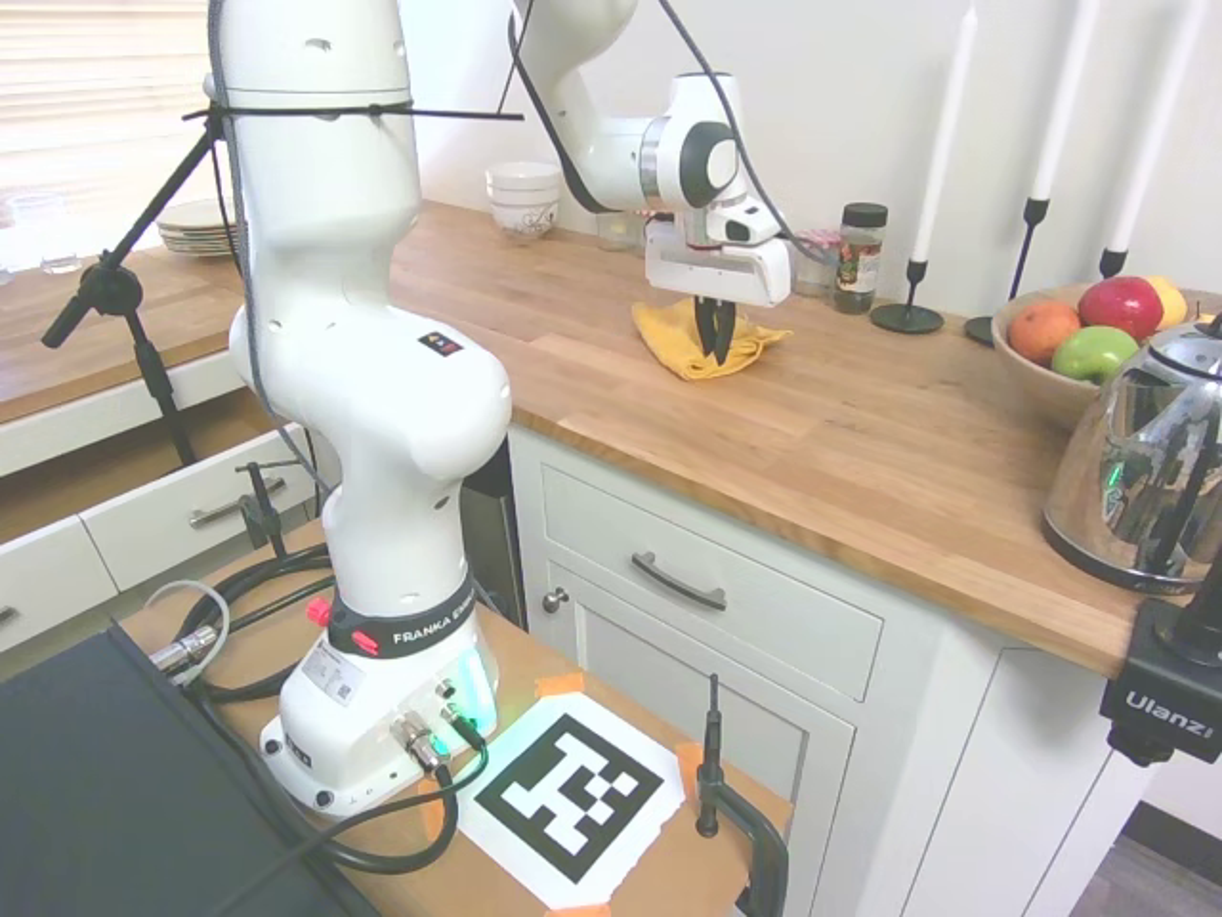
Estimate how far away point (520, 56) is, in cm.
66.6
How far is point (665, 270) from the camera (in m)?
0.960
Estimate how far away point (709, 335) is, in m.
0.971
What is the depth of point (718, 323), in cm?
95.2
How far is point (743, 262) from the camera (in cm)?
87.8
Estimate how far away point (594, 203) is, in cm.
82.5
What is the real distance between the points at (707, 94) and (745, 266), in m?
0.192
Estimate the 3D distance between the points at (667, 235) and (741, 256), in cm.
11.1
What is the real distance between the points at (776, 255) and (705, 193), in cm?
13.1
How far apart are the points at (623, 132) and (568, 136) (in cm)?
5.9
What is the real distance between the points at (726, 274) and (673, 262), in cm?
8.1
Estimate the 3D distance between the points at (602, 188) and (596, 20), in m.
0.224
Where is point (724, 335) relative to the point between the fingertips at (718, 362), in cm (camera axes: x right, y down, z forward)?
0.2, -3.0, -3.4
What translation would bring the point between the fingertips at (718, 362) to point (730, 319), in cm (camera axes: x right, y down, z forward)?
0.9, -4.9, -4.0
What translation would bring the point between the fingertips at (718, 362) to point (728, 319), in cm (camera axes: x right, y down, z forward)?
0.6, -4.8, -4.4
